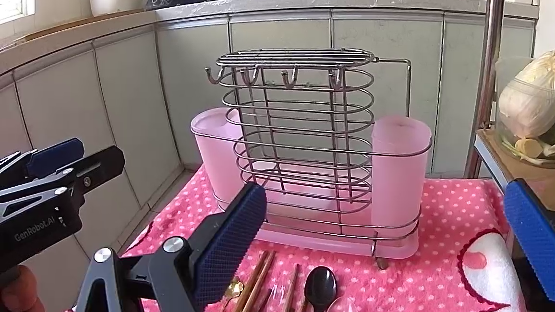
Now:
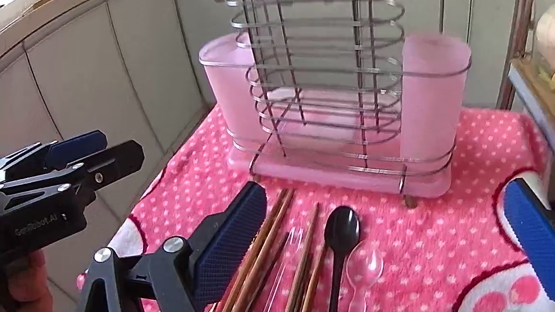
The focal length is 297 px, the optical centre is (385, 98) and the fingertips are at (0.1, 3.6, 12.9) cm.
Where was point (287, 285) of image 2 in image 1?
out of view
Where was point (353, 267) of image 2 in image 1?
out of view
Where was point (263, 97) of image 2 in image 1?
[249, 168]
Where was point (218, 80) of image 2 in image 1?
[206, 149]
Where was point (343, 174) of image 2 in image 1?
[321, 239]
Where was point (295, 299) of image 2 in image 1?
out of view
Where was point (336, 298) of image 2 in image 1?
out of view
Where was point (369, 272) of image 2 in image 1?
out of view
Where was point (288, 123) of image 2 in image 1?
[270, 192]
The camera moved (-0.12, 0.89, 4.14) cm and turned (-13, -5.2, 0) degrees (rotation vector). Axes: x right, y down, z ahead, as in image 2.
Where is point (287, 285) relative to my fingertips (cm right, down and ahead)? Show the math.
Same point in image 1: out of view, so can't triangulate
Depth by eye ≈ 22.6 cm
Right of the camera ≈ -9.2 cm
Down from the camera ≈ 17.6 cm
Offset = (right, down, depth) − fingertips = (-9.2, 17.6, 22.6) − (0.1, 3.6, 12.9) = (-9.3, 14.0, 9.7) cm
Would closing now pinch that exact spot? no
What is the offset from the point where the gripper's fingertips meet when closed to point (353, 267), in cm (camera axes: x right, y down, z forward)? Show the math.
Same point in image 1: out of view, so can't triangulate
Depth by eye ≈ 24.6 cm
Right of the camera ≈ -3.1 cm
Down from the camera ≈ 16.0 cm
Offset = (right, down, depth) − fingertips = (-3.1, 16.0, 24.6) − (0.1, 3.6, 12.9) = (-3.2, 12.4, 11.7) cm
Would closing now pinch that exact spot? no
